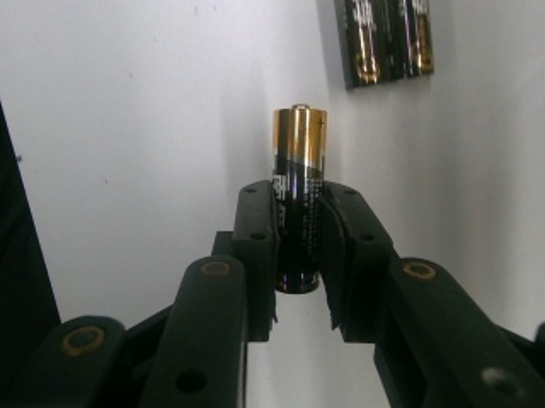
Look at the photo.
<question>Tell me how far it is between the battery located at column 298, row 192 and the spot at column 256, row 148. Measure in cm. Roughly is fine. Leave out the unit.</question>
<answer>4</answer>
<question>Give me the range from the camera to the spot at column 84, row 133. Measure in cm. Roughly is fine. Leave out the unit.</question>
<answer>13</answer>
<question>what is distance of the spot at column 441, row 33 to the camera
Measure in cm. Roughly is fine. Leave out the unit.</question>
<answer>13</answer>
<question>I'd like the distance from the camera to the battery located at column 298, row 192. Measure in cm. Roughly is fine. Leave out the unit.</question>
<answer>10</answer>
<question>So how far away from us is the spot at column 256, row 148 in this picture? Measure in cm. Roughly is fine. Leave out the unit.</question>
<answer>13</answer>
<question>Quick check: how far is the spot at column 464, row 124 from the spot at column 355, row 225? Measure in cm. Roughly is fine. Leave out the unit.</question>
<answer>8</answer>
